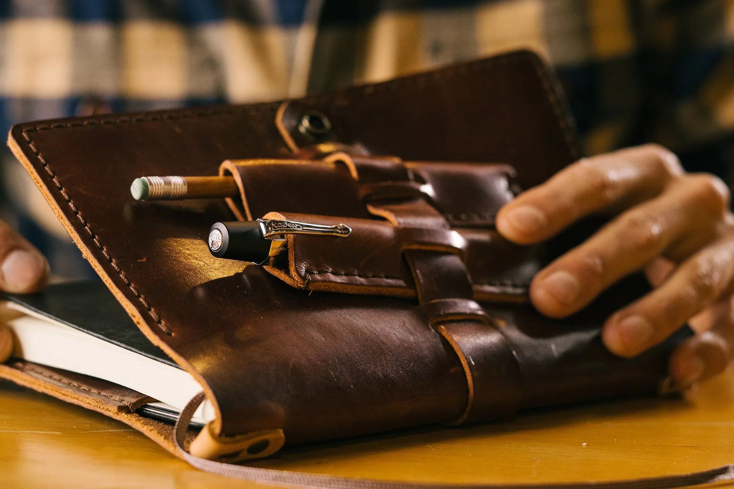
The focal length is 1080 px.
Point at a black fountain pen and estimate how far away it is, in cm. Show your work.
Location: (262, 236)
Edges: (206, 242), (350, 227)
Size in pixels = sqrt((350 - 206)^2 + (242 - 227)^2) = 145 px
Physical size: about 4.8 cm
Distance from the camera = focal length * physical size / size in pixels = 1080 * 4.8 / 145 = 35.8 cm
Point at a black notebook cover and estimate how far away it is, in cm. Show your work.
Location: (91, 314)
Edges: (6, 294), (179, 367)
Size in pixels = sqrt((179 - 6)^2 + (367 - 294)^2) = 188 px
Physical size: about 7.1 cm
Distance from the camera = focal length * physical size / size in pixels = 1080 * 7.1 / 188 = 40.8 cm
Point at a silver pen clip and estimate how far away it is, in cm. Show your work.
Location: (300, 228)
Edges: (260, 227), (351, 230)
Size in pixels = sqrt((351 - 260)^2 + (230 - 227)^2) = 91 px
Physical size: about 3.0 cm
Distance from the camera = focal length * physical size / size in pixels = 1080 * 3.0 / 91 = 35.6 cm
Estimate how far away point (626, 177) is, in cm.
49.0
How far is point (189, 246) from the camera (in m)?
0.37
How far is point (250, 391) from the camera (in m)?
0.33
